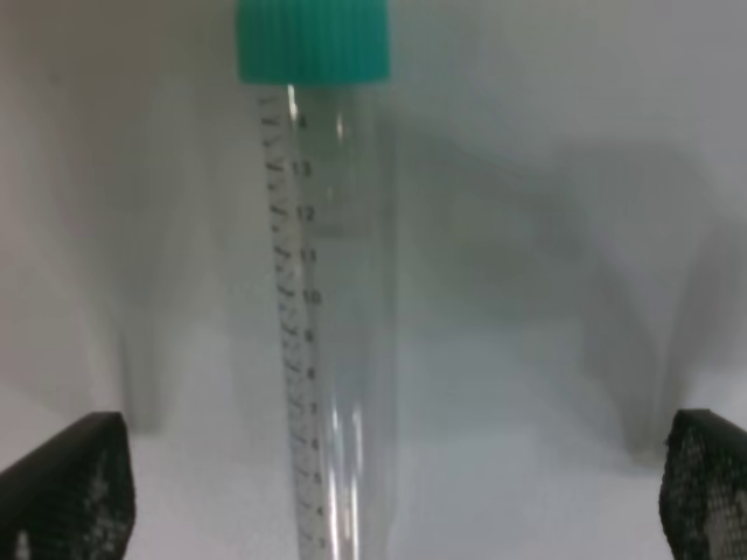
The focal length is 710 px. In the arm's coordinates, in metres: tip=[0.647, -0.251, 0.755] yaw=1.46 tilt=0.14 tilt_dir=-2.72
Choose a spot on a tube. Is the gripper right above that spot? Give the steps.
Tube: pixel (333, 338)
Going straight down, the gripper lands at: (391, 430)
Error right in the image ≈ -0.011 m
Error up in the image ≈ 0.017 m
Image right, in the arm's axes = (cos(yaw), sin(yaw)) = (cos(1.46), sin(1.46)) = (0.111, 0.994)
Image up, in the arm's axes = (-sin(yaw), cos(yaw)) = (-0.994, 0.111)
Move = error right × image right + error up × image up = -0.011 × (0.111, 0.994) + 0.017 × (-0.994, 0.111) = (-0.018, -0.009) m
Goal = tip + move = (0.647, -0.251) + (-0.018, -0.009) = (0.629, -0.260) m
Length of the move = √((-0.018)² + (-0.009)²) = 0.02012 m
Lined up (within 0.02 m)? 0.02012 ≥ 0.02, so no
